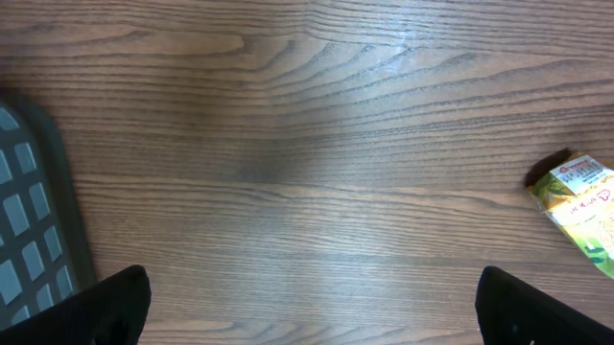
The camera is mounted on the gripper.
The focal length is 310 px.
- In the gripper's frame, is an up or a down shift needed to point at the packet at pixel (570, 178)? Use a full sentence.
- In the gripper's frame, pointing straight at the packet at pixel (570, 178) requires the gripper to move down.
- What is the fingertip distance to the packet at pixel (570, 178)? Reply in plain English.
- Straight-line range from the fingertips to the packet at pixel (570, 178): 26.2 centimeters.
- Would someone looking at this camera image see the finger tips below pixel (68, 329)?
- No.
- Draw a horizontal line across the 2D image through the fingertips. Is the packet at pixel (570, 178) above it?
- Yes.
